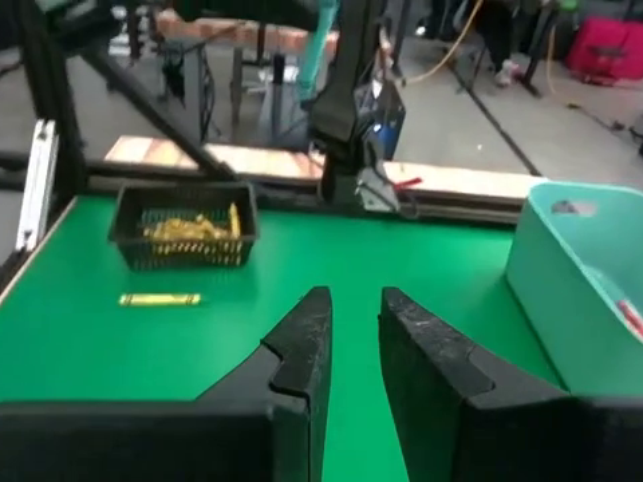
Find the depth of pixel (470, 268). 565 millimeters
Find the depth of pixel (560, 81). 4268 millimeters
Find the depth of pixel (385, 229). 611 millimeters
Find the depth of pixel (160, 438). 34 millimeters
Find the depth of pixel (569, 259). 411 millimeters
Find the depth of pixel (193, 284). 480 millimeters
